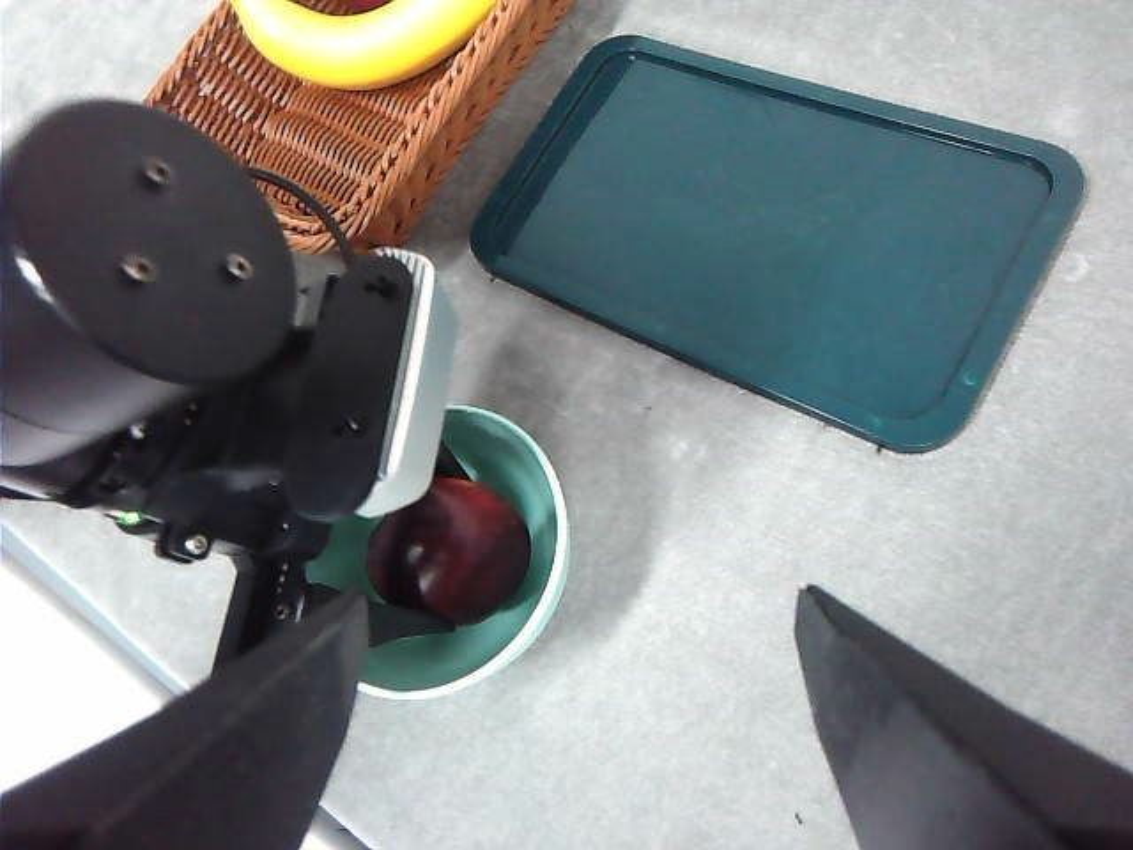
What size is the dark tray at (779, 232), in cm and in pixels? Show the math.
Real size ≈ 26.8 cm
Edges: (544, 115), (1021, 319)
Size in the image = √((1021 - 544)² + (319 - 115)²) = 519 px
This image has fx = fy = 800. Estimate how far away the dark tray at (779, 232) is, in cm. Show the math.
Depth = focal length × real size / size in the image = 800 × 26.8 / 519 = 41.3 cm
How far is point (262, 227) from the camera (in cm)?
16.8
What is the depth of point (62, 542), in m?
0.441
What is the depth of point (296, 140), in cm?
49.2
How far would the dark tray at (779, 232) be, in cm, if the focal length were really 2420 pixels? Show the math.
Depth = focal length × real size / size in the image = 2420 × 26.8 / 519 = 125.0 cm
